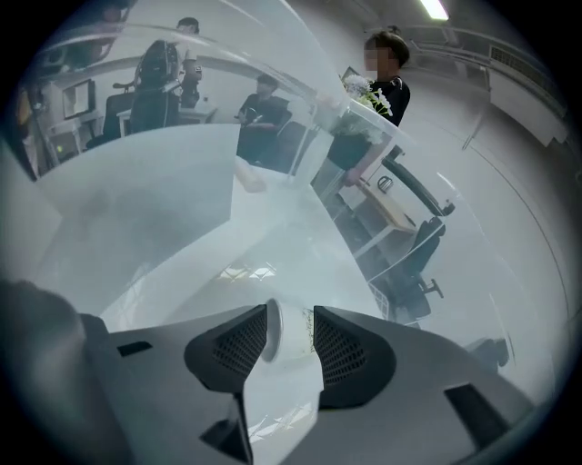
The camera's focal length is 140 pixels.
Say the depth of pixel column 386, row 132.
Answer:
~178 mm
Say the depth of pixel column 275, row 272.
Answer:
~259 mm
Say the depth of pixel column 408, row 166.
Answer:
~180 mm
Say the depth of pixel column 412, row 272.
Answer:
~240 mm
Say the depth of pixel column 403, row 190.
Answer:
~205 mm
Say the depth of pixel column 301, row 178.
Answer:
~486 mm
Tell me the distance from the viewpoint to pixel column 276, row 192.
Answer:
~426 mm
